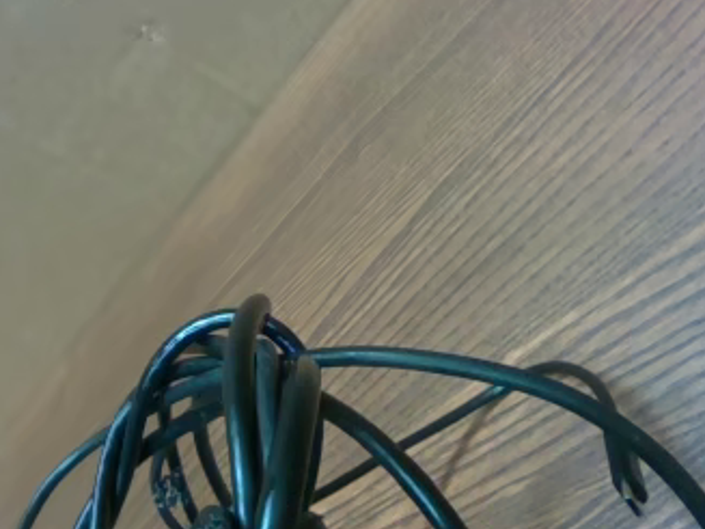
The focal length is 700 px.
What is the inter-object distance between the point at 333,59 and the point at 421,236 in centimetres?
23.0

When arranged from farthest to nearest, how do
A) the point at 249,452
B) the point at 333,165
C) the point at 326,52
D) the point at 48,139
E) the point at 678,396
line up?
the point at 48,139, the point at 326,52, the point at 333,165, the point at 678,396, the point at 249,452

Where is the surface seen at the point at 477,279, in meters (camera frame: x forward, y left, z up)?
(0.343, -0.059, -0.007)

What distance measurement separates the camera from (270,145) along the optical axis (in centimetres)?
57.9

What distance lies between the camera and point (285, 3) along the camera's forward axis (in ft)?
1.871

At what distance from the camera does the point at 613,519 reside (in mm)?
249

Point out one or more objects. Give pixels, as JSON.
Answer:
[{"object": "cables", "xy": [253, 400]}]

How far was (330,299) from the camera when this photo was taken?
42.7 centimetres

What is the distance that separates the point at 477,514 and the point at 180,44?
0.448 meters

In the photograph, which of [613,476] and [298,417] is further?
[613,476]

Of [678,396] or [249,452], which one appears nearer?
[249,452]

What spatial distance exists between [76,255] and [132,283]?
0.064 metres

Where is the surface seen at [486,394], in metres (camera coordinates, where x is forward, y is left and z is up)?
(0.309, -0.057, -0.056)

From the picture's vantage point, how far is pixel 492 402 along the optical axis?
30.7 centimetres

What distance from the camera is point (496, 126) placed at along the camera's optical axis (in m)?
0.377

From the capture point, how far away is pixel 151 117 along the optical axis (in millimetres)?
612

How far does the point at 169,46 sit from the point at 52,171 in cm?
16.5

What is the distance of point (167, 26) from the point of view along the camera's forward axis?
56.4 centimetres
